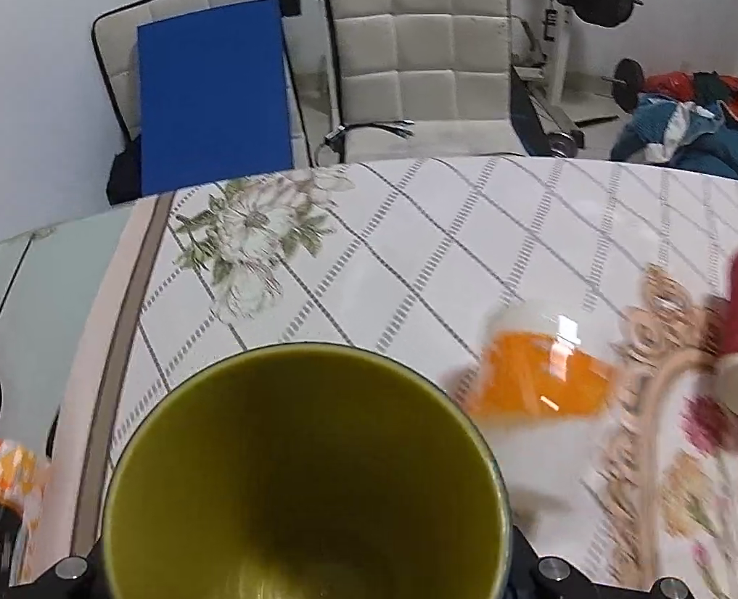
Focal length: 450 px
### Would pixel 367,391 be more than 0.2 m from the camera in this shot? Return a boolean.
false

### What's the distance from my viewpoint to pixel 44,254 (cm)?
approximately 36.0 cm

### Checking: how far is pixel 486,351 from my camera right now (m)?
approximately 0.208 m

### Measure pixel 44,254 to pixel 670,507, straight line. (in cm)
approximately 55.7 cm

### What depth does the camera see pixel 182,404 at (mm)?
approximately 84 mm

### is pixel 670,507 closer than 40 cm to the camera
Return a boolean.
true

